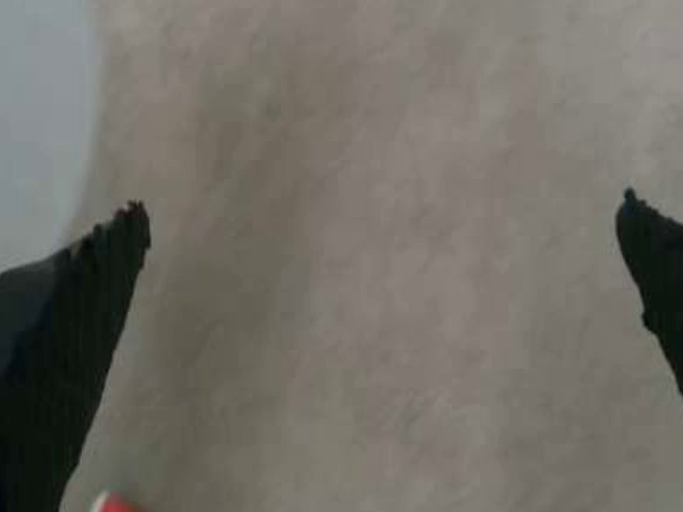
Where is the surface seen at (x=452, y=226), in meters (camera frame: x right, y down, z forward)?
(0.089, -0.018, 0.468)

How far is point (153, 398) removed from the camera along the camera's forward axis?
18.19 inches

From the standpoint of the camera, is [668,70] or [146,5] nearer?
[668,70]

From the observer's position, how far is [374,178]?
1.609ft

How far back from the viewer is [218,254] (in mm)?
491

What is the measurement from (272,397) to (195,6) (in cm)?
31.7

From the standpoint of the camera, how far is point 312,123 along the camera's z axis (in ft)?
1.694

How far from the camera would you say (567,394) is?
41.9cm

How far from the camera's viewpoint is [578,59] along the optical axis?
496 mm

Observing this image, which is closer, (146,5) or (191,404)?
(191,404)

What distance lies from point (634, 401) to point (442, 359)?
13.5 cm

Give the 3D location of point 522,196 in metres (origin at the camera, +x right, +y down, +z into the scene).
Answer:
(0.146, -0.037, 0.467)

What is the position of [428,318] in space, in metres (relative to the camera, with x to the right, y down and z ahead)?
(0.067, 0.036, 0.449)

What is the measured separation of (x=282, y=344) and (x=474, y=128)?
0.692 ft

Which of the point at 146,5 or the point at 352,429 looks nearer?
the point at 352,429

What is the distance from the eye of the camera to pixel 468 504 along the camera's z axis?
0.407m

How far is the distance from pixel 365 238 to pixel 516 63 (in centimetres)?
18.0

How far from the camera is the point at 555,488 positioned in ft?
1.318

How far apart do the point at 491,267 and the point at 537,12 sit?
192 millimetres

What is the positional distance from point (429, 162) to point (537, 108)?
0.323 ft

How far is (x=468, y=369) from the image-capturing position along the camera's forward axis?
43.3cm
